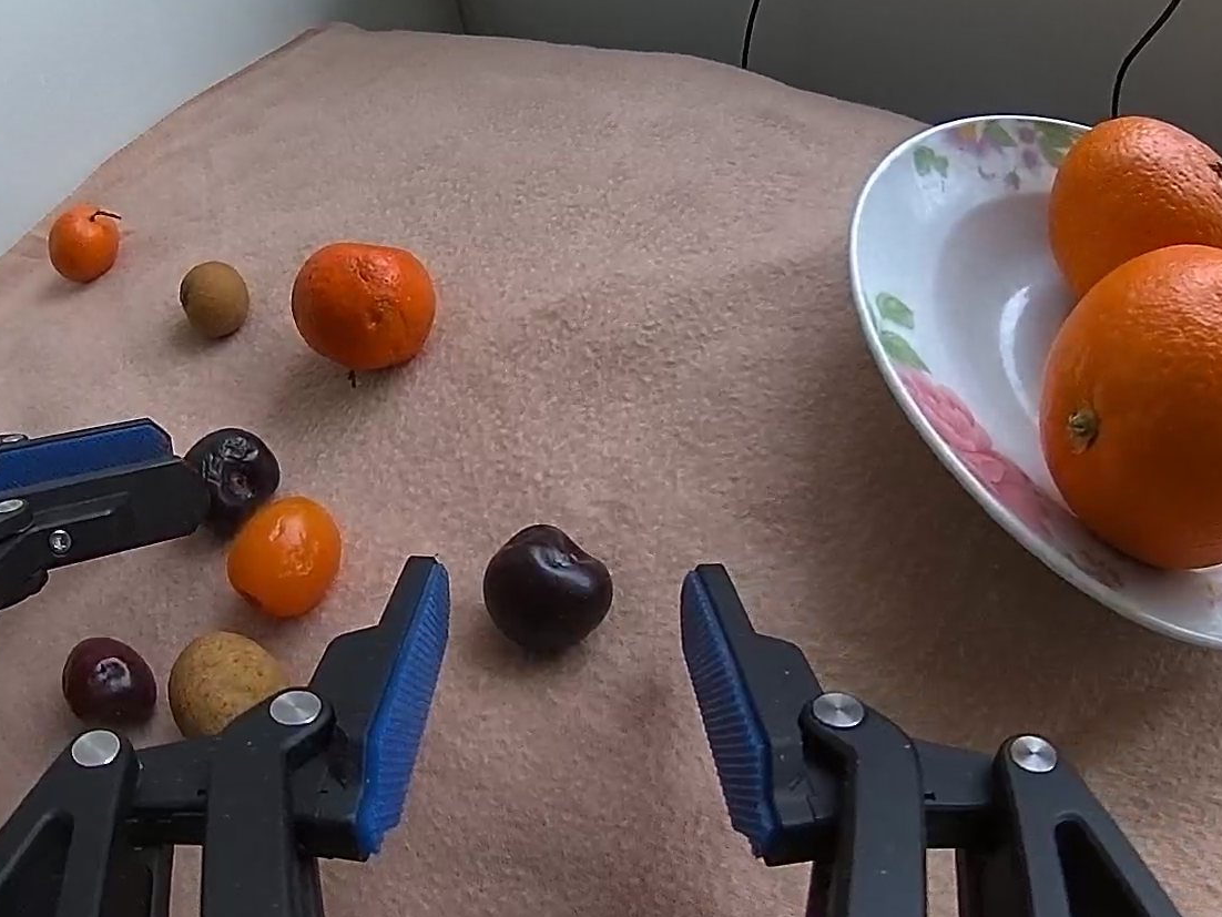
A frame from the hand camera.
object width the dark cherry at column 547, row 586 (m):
0.025
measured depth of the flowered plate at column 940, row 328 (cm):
14.8
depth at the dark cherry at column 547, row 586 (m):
0.127
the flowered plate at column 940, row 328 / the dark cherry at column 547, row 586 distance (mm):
112
